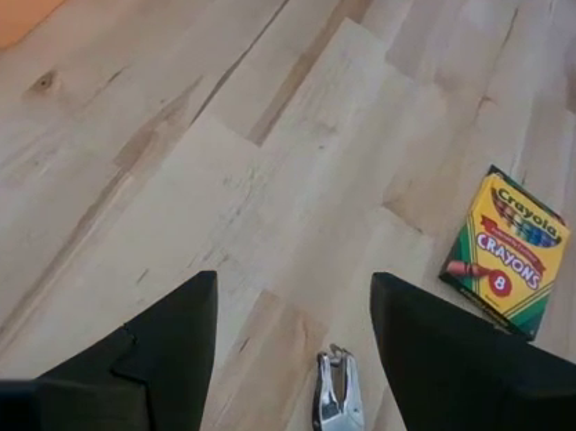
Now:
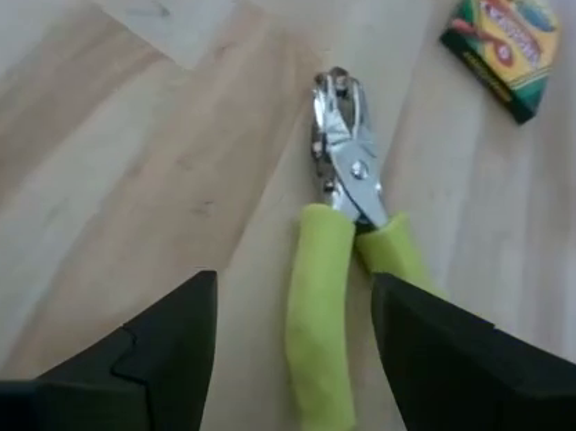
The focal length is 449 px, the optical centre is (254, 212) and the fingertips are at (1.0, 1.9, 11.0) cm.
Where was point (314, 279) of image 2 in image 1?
out of view
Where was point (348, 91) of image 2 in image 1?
[342, 364]
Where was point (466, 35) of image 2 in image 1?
[459, 276]
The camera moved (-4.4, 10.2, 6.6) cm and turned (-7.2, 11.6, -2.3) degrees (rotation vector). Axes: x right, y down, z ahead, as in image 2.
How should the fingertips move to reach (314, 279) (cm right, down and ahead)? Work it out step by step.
Same point in image 1: out of view, so can't triangulate
Depth by eye ≈ 14.9 cm
Right of the camera = (x − centre x) × depth ÷ focal length = (314 − 254) × 14.9 ÷ 449 = 2.0 cm
Down from the camera = (y − centre y) × depth ÷ focal length = (279 − 212) × 14.9 ÷ 449 = 2.2 cm
From the fingertips = (right, down, depth) − fingertips = (2.0, 2.2, 14.9) − (1.0, 1.9, 11.0) = (1.0, 0.3, 3.9) cm
If I closed now, would that point be between the fingertips? no
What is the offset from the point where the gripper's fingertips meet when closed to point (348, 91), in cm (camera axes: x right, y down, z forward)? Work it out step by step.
Same point in image 1: (342, 364)
Lens distortion: small
With the camera's turn undone = (342, 364) rotated by (7.2, -11.6, 2.3) degrees = (244, 303)
Shift in y = 303 − 91 = 212 px
Pixels from centre = 303 − 212 = 91 px
Depth = (focal length × move down − pixels from centre × move ahead) ÷ shift = (449 × 10.2 − 91 × 6.6) ÷ 212 = (4579.8 − 600.6) ÷ 212 = 3979.2 ÷ 212 = 18.8 cm
Right of the camera = (x − centre x) × depth ÷ focal length = (348 − 254) × 18.8 ÷ 449 = 3.9 cm
Down from the camera = (y − centre y) × depth ÷ focal length = (91 − 212) × 18.8 ÷ 449 = -5.1 cm
From the fingertips = (right, down, depth) − fingertips = (3.9, -5.1, 18.8) − (1.0, 1.9, 11.0) = (2.9, -7.0, 7.8) cm
If I closed now, would that point be between the fingertips? no
